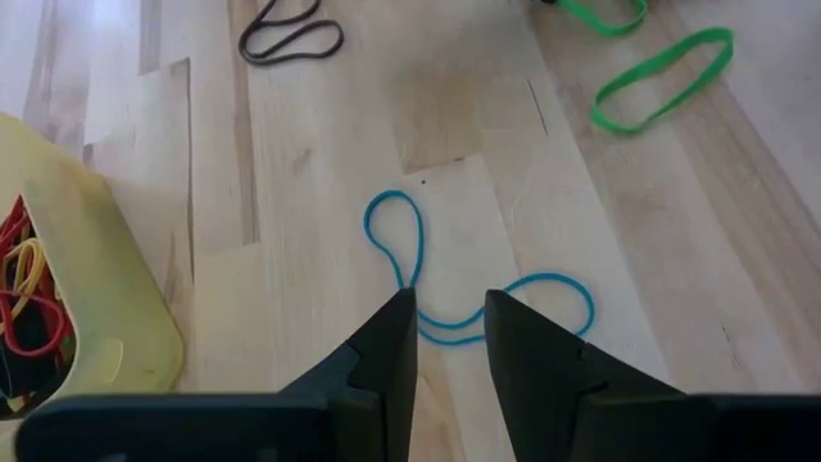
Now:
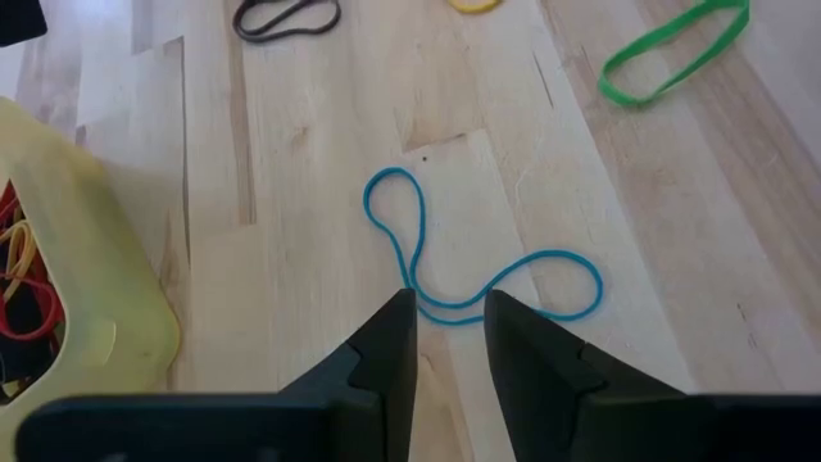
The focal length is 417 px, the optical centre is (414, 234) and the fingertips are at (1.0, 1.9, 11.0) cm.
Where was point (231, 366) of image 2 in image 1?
[233, 383]
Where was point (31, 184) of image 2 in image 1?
[40, 200]
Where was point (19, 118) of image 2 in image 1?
[27, 136]
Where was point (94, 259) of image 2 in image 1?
[101, 277]
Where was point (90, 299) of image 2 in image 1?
[97, 316]
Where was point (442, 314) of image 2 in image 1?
[440, 334]
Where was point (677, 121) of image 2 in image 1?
[665, 149]
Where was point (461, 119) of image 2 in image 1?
[458, 144]
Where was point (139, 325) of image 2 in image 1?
[143, 342]
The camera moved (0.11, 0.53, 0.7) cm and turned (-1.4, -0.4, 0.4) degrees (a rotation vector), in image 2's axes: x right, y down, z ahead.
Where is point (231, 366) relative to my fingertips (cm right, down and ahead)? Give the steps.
Same point in image 1: (233, 383)
Lens distortion: small
Corrected for the turn = (233, 383) rotated by (1.4, 0.4, -0.4) degrees = (239, 372)
Parallax in x = 239 - 231 = 8 px, too small to triangulate
Depth ≈ 20.7 cm
Right of the camera = (x - centre x) · depth / focal length = (231 - 414) · 20.7 / 417 = -9.1 cm
Down from the camera = (y - centre y) · depth / focal length = (366 - 234) · 20.7 / 417 = 6.6 cm
From the fingertips = (right, down, depth) - fingertips = (-9.1, 6.6, 20.7) - (1.0, 1.9, 11.0) = (-10.1, 4.7, 9.7) cm
Is that point where the fingertips would close? no
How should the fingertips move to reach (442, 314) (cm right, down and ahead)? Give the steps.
Same point in image 1: (440, 334)
Lens distortion: small
Corrected for the turn = (440, 334) rotated by (1.4, 0.4, -0.4) degrees = (443, 323)
Parallax in y = 323 - 314 = 9 px, too small to triangulate
Depth ≈ 18.9 cm
Right of the camera = (x - centre x) · depth / focal length = (442 - 414) · 18.9 / 417 = 1.3 cm
Down from the camera = (y - centre y) · depth / focal length = (314 - 234) · 18.9 / 417 = 3.6 cm
From the fingertips = (right, down, depth) - fingertips = (1.3, 3.6, 18.9) - (1.0, 1.9, 11.0) = (0.3, 1.7, 7.9) cm
Is that point where the fingertips would close? no
